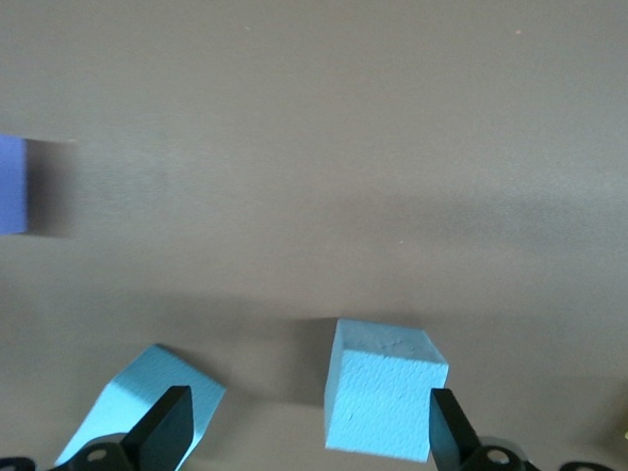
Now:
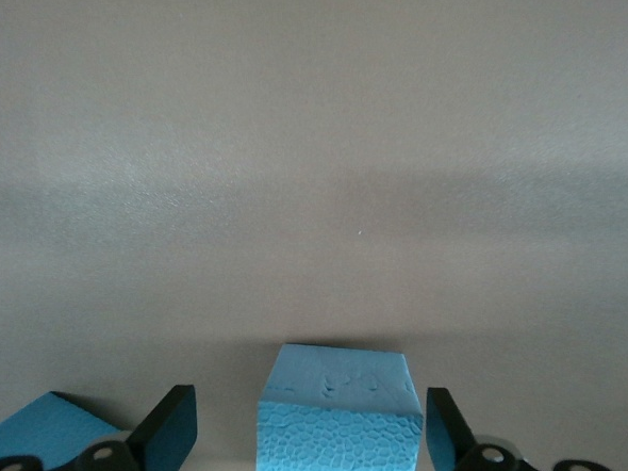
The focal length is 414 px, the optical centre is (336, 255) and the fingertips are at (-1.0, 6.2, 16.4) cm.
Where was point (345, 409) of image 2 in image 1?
[399, 357]
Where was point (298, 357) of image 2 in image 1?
[353, 326]
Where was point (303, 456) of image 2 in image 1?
[370, 387]
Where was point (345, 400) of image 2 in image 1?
[397, 353]
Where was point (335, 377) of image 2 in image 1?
[385, 340]
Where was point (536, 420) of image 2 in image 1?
[511, 383]
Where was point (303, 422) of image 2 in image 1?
[372, 364]
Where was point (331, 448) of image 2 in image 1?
[388, 382]
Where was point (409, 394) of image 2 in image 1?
[436, 354]
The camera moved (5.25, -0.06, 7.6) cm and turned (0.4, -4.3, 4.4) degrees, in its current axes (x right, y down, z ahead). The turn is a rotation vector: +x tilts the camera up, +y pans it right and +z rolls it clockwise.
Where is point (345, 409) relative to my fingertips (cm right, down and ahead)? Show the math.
Match in image 1: (399, 357)
Lens distortion: small
Corrected for the turn = (399, 357) rotated by (-0.4, 4.3, -4.4) degrees = (439, 355)
Shift in x = 439 - 345 = 94 px
Pixels from centre = 439 - 336 = 103 px
Depth = (focal length * move right - pixels from centre * move ahead) / shift = (414 * 5.25 - 103 * 7.6) / 94 = (2173.5 - 782.8) / 94 = 1390.7 / 94 = 14.8 cm
Right of the camera = (x - centre x) * depth / focal length = (345 - 336) * 14.8 / 414 = 0.3 cm
Down from the camera = (y - centre y) * depth / focal length = (409 - 255) * 14.8 / 414 = 5.5 cm
Offset = (right, down, depth) - fingertips = (0.3, 5.5, 14.8) - (-1.0, 6.2, 16.4) = (1.3, -0.7, -1.6) cm
Would the fingertips close on that exact spot? yes
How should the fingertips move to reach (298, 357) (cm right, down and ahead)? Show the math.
Match in image 1: (353, 326)
Lens distortion: small
Corrected for the turn = (353, 326) rotated by (-0.4, 4.3, -4.4) degrees = (390, 327)
Shift in x = 390 - 298 = 92 px
Pixels from centre = 390 - 336 = 54 px
Depth = (focal length * move right - pixels from centre * move ahead) / shift = (414 * 5.25 - 54 * 7.6) / 92 = (2173.5 - 410.4) / 92 = 1763.1 / 92 = 19.2 cm
Right of the camera = (x - centre x) * depth / focal length = (298 - 336) * 19.2 / 414 = -1.8 cm
Down from the camera = (y - centre y) * depth / focal length = (357 - 255) * 19.2 / 414 = 4.7 cm
Offset = (right, down, depth) - fingertips = (-1.8, 4.7, 19.2) - (-1.0, 6.2, 16.4) = (-0.8, -1.5, 2.8) cm
Would the fingertips close on that exact spot? no
